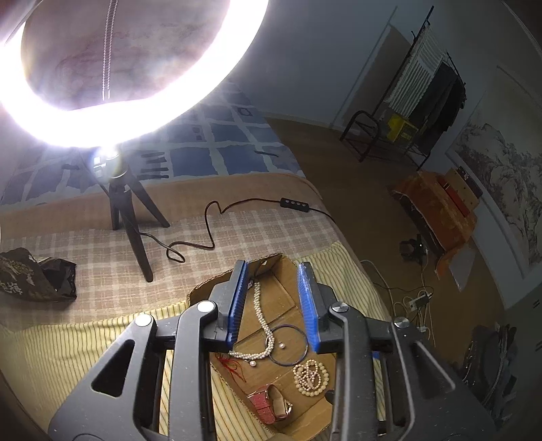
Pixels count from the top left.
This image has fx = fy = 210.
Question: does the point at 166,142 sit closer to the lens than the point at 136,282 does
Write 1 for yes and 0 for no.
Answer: 0

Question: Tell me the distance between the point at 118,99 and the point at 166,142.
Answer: 45 cm.

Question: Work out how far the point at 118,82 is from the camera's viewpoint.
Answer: 11 cm.

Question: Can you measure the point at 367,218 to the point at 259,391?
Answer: 115 cm.

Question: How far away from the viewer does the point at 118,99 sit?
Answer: 12 cm.

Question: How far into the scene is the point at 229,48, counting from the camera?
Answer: 13 cm.

